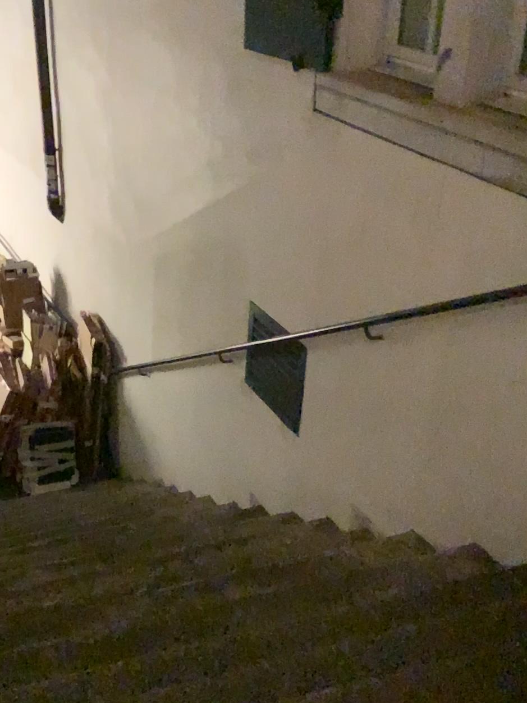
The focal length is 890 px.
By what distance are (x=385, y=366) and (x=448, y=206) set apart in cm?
76

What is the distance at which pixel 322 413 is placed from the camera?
3.99 m

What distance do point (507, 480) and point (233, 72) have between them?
7.92 ft

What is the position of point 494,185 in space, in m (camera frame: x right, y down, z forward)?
(0.71, -0.51, 2.76)

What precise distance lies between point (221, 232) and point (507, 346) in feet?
7.06

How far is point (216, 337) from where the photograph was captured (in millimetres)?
4846

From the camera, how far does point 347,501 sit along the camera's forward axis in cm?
387

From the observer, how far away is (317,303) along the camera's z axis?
3868 mm

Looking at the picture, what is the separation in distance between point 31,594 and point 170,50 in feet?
9.53

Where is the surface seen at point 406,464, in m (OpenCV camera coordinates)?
(0.54, 0.43, 3.44)

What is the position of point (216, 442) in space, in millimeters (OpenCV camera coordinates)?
(-259, 506, 4973)

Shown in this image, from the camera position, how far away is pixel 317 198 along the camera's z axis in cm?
371

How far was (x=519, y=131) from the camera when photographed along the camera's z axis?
265 cm

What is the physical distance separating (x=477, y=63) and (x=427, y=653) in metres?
1.82

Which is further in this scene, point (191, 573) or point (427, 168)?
point (191, 573)

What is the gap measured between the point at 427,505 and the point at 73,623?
4.41ft

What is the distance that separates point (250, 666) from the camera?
218 centimetres

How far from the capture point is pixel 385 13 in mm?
3359

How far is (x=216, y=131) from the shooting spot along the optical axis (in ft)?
14.9
